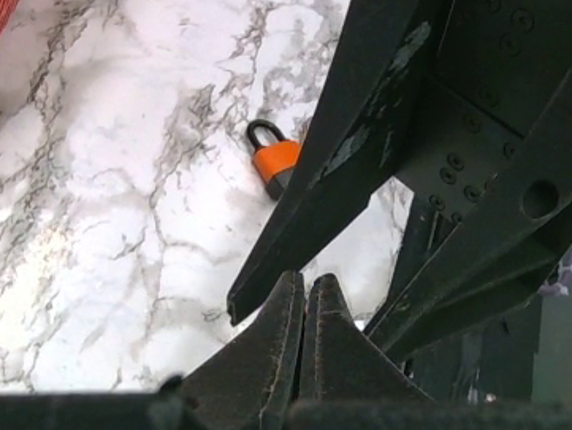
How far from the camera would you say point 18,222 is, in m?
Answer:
0.396
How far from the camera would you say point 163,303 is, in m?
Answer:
0.413
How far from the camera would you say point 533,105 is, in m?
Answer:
0.158
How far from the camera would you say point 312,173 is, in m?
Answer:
0.170
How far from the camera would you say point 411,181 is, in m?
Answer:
0.215
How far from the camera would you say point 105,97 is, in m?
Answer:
0.470
